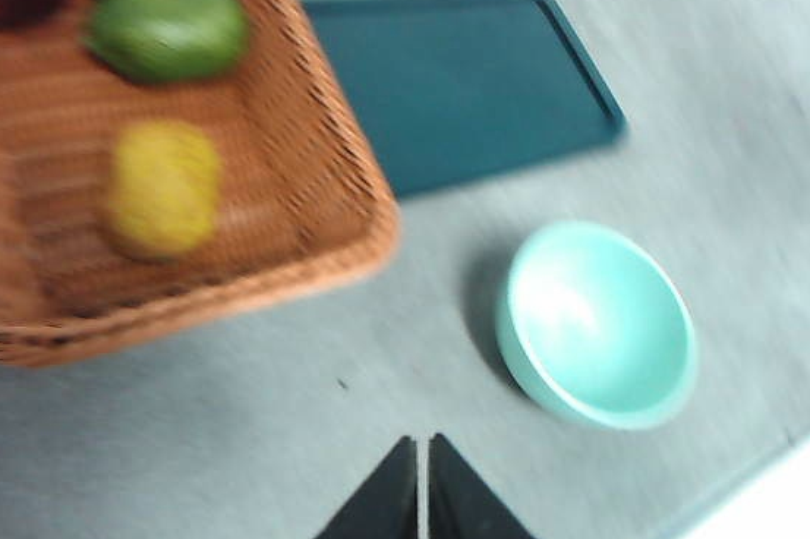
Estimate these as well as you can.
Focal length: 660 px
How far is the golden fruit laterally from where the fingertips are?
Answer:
In the left-right direction, the golden fruit is displaced from the claw by 120 millimetres left.
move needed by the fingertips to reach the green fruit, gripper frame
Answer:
The move that takes the tool tip to the green fruit, in its own frame, is 130 millimetres left, 81 millimetres up and 260 millimetres forward.
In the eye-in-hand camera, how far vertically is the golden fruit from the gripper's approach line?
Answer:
Looking through the wrist camera, the vertical separation between the gripper's forward line and the golden fruit is 11 millimetres up.
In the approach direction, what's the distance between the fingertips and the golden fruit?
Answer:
The approach-axis offset between the TCP and the golden fruit is 196 millimetres.
